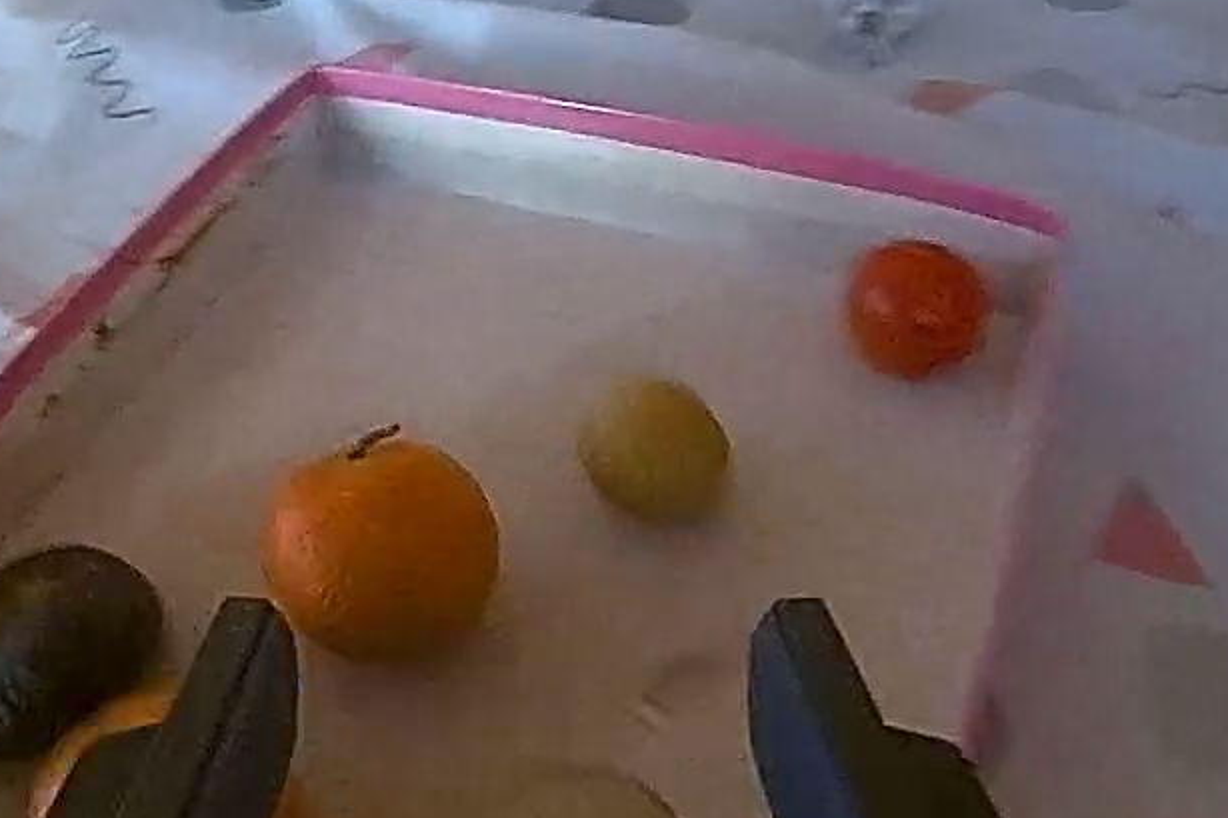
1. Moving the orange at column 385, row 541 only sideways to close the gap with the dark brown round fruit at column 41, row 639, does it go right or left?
left
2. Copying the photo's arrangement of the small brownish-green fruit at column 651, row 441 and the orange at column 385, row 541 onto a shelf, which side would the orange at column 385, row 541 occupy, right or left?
left
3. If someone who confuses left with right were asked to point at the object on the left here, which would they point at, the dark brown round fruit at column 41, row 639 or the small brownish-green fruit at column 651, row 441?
the small brownish-green fruit
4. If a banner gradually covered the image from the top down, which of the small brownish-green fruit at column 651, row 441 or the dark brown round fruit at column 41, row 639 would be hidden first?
the small brownish-green fruit
